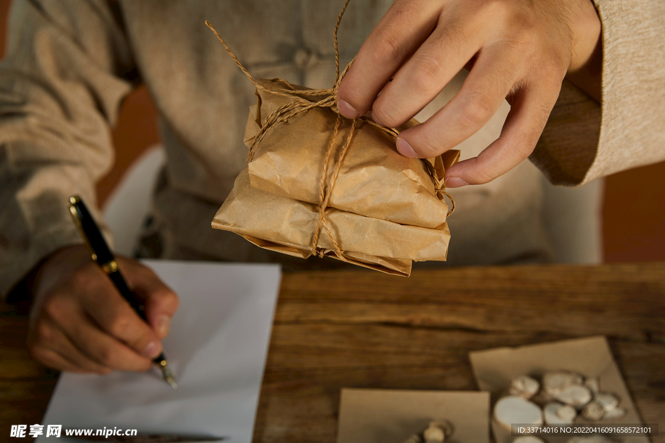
**Work out how long the black fountain pen located at (112, 270) is.
(a) 13.0 centimeters
(b) 6.7 centimeters**
a

**From where this photo was taken, how far away is the black fountain pen located at (112, 270)?
(a) 34.6 centimeters
(b) 55.5 centimeters**
a

